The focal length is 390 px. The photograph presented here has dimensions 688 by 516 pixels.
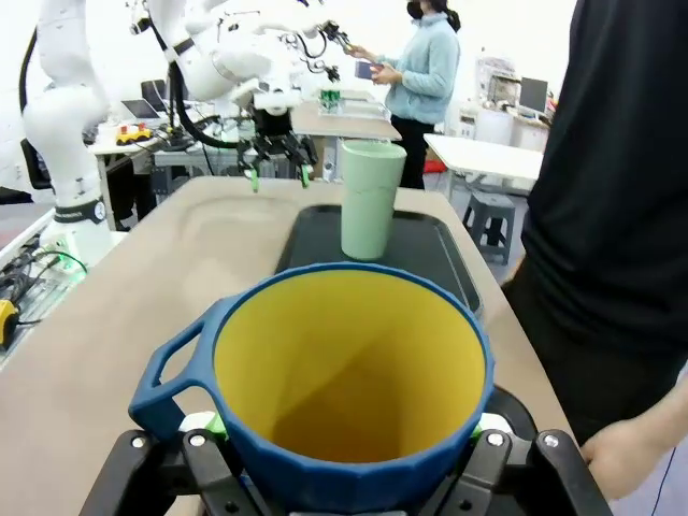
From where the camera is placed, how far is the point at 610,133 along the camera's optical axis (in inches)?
12.14

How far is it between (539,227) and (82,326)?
57.3 centimetres

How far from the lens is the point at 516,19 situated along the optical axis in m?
3.539

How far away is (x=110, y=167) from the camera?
178.2 cm

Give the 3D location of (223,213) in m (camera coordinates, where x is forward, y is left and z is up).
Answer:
(0.688, 0.224, 0.099)

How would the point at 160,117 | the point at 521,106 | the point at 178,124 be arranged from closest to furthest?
the point at 178,124 < the point at 160,117 < the point at 521,106

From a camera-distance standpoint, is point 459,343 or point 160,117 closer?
point 459,343

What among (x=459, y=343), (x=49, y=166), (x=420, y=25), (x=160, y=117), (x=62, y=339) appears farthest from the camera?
(x=160, y=117)

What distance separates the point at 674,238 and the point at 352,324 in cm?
33.8

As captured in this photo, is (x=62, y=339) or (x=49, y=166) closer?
(x=62, y=339)

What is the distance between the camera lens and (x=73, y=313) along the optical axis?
0.403 metres

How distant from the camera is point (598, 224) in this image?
13.27 inches

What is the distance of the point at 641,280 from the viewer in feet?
1.003

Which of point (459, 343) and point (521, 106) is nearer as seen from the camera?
point (459, 343)

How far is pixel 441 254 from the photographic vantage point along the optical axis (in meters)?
0.604

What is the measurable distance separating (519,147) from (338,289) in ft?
13.081

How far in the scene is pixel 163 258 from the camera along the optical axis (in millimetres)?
535

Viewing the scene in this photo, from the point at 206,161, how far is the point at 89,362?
57.39 inches

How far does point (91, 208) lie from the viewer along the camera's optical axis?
2.237 ft

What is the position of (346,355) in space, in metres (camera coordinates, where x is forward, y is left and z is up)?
(0.143, -0.001, -0.033)

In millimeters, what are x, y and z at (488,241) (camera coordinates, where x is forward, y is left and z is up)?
(2435, -938, 171)

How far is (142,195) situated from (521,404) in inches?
92.88

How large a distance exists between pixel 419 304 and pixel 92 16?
451.1cm
